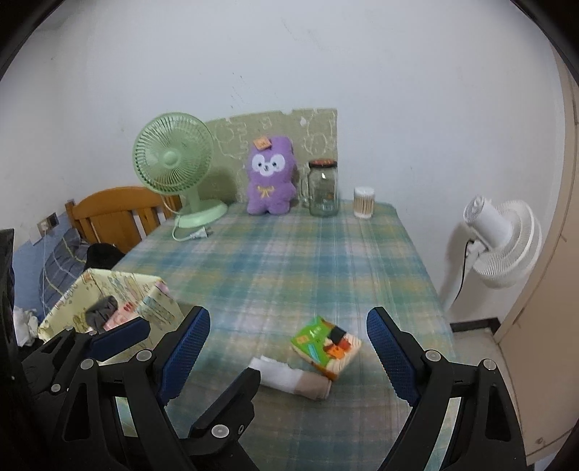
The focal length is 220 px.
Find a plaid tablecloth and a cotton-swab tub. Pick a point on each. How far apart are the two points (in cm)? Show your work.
Plaid tablecloth: at (290, 261), depth ≈ 42.0 cm
Cotton-swab tub: at (364, 203), depth ≈ 52.8 cm
Offset in the image plane ≈ 23.2 cm
Depth offset = 52.8 − 42.0 = 10.8 cm
Distance = √(offset in the image plane² + depth offset²) = √(23.2² + 10.8²) = 25.6 cm
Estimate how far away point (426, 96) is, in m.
0.431
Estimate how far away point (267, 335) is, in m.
0.282
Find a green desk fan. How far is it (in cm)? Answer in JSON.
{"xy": [174, 163], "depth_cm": 45.2}
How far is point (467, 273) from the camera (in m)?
0.527
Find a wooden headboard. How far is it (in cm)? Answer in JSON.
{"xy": [116, 214], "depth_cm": 80.3}
